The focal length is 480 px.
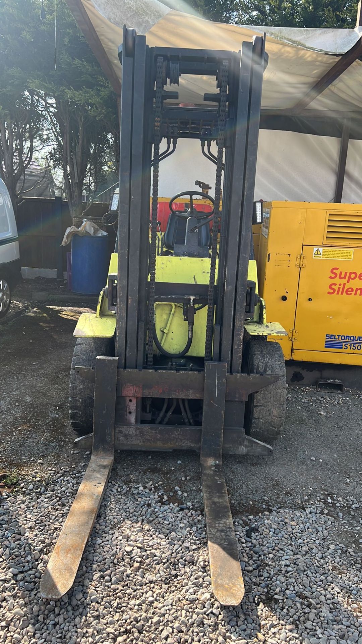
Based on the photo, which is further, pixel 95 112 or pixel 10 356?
pixel 95 112

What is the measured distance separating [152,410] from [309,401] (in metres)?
2.26

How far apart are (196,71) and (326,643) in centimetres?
351

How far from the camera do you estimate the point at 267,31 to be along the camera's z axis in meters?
5.45

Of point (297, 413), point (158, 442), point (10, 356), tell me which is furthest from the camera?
point (10, 356)

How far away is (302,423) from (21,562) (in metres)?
3.04

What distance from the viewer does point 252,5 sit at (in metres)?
9.67

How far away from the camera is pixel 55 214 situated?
39.3ft

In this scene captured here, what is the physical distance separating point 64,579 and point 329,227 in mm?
4604

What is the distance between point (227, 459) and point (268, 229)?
2957 millimetres

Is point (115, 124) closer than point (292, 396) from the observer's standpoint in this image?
No

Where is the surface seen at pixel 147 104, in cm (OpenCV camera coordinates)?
(-24, -157, 346)

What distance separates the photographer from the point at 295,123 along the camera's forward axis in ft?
28.6

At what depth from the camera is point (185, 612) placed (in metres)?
2.34

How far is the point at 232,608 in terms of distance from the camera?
2.37 m

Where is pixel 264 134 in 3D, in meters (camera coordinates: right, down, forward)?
(1.53, -3.42, 8.70)

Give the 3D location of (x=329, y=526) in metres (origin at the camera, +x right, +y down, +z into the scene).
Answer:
(0.99, 1.35, 3.16)

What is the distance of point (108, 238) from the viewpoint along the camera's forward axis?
34.2ft

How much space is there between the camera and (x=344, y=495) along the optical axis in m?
3.58

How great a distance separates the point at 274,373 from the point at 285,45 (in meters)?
4.14

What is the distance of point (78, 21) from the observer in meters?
5.50

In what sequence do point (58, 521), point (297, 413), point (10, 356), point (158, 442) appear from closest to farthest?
point (58, 521), point (158, 442), point (297, 413), point (10, 356)

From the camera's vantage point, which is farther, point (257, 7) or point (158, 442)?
point (257, 7)
